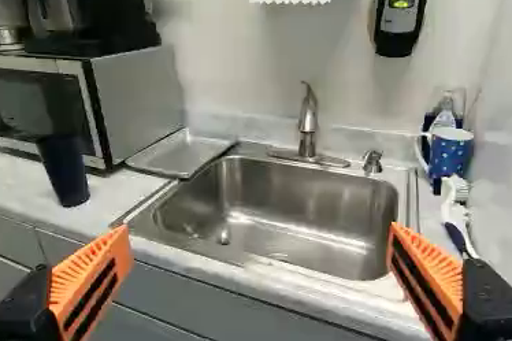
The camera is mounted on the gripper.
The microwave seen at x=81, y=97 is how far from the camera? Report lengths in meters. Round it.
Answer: 0.79
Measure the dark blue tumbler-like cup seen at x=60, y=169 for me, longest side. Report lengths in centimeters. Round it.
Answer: 17
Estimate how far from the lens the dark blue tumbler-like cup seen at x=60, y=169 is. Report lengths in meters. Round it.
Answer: 0.71
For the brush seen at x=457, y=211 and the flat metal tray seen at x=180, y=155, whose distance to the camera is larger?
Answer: flat metal tray
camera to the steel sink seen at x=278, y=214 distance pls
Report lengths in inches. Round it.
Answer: 38
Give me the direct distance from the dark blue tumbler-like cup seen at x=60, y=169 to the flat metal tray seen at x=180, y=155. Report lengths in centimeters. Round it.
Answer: 33
